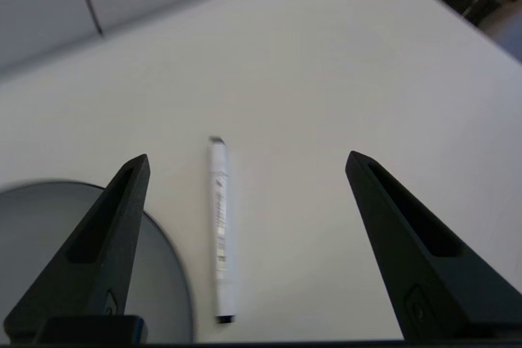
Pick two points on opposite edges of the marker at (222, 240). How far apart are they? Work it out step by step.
Real span ≈ 16.2 cm
Opposite edges: (218, 137), (226, 323)
Apparent span = √((226 − 218)² + (323 − 137)²) = 186 px
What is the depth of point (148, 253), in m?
0.238
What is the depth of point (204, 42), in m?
0.357
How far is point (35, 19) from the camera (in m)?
0.303
